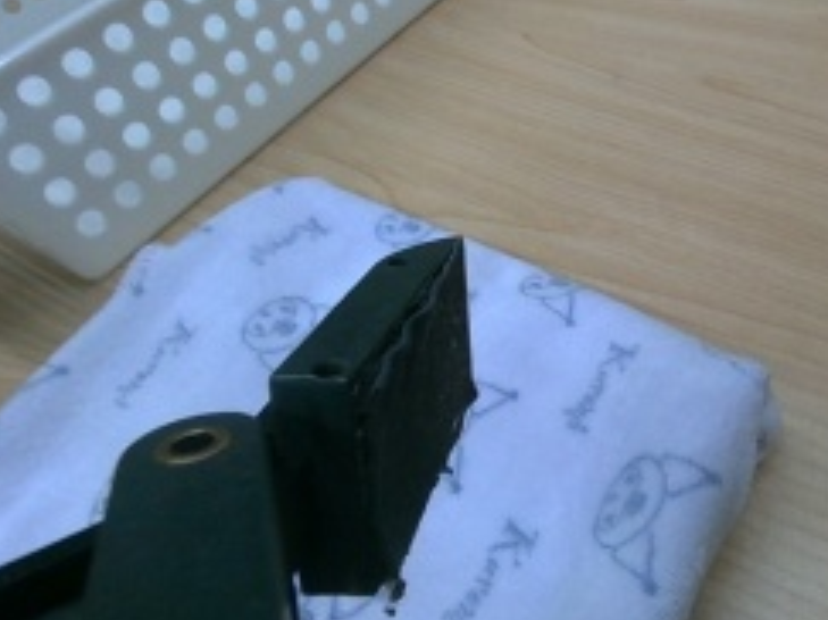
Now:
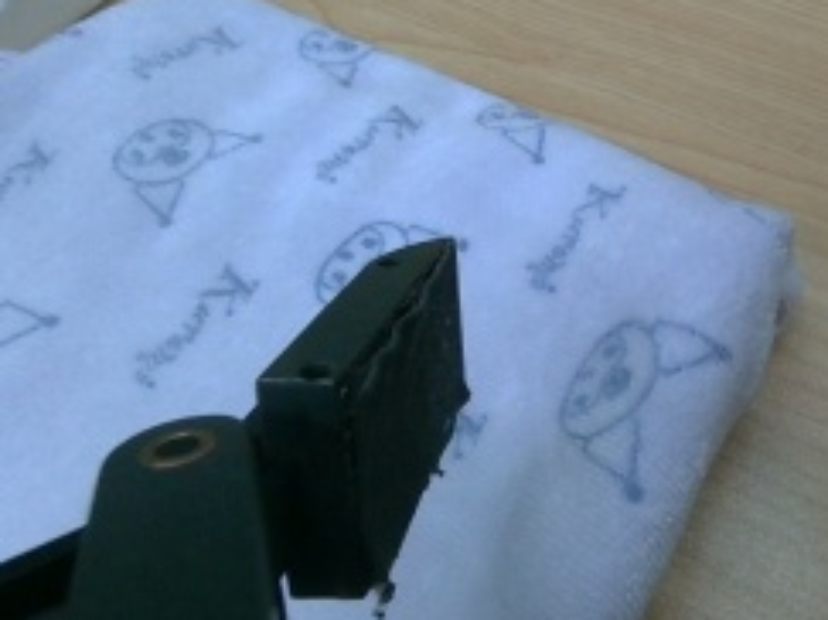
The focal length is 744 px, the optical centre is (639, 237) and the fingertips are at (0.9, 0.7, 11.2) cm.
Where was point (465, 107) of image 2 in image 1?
[509, 277]
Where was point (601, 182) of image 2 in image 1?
[619, 341]
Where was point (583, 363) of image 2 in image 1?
[609, 489]
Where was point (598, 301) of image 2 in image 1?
[619, 439]
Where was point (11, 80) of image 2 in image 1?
[161, 270]
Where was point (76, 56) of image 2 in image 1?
[209, 248]
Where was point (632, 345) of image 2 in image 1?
[646, 474]
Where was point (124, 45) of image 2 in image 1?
[243, 237]
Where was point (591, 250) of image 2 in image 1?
[613, 397]
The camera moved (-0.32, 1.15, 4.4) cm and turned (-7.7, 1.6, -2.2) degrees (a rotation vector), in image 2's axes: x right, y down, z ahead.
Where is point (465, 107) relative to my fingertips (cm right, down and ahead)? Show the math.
Same point in image 1: (509, 277)
Lens distortion: small
Corrected for the turn = (509, 277) rotated by (7.7, -1.6, 2.2) degrees = (488, 171)
Shift in y = 171 - 107 = 64 px
Pixels from centre = 171 - 237 = -66 px
Depth = (focal length × move down - pixels from centre × move ahead) / shift = (744 × 1.15 - (-66) × 4.4) / 64 = (855.6 - (-290.4)) / 64 = 1146 / 64 = 17.9 cm
Right of the camera = (x - centre x) × depth / focal length = (465 - 639) × 17.9 / 744 = -4.2 cm
Down from the camera = (y - centre y) × depth / focal length = (107 - 237) × 17.9 / 744 = -3.1 cm
From the fingertips = (right, down, depth) - fingertips = (-4.2, -3.1, 17.9) - (0.9, 0.7, 11.2) = (-5.1, -3.8, 6.7) cm
Between the fingers? no
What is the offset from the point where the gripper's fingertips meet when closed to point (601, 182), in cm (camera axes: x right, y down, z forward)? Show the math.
Same point in image 1: (619, 341)
Lens distortion: small
Corrected for the turn = (619, 341) rotated by (7.7, -1.6, 2.2) degrees = (596, 239)
Shift in y = 239 - 182 = 57 px
Pixels from centre = 239 - 237 = 2 px
Depth = (focal length × move down - pixels from centre × move ahead) / shift = (744 × 1.15 - 2 × 4.4) / 57 = (855.6 - 8.8) / 57 = 846.8 / 57 = 14.9 cm
Right of the camera = (x - centre x) × depth / focal length = (601 - 639) × 14.9 / 744 = -0.8 cm
Down from the camera = (y - centre y) × depth / focal length = (182 - 237) × 14.9 / 744 = -1.1 cm
From the fingertips = (right, down, depth) - fingertips = (-0.8, -1.1, 14.9) - (0.9, 0.7, 11.2) = (-1.7, -1.8, 3.7) cm
Between the fingers? no
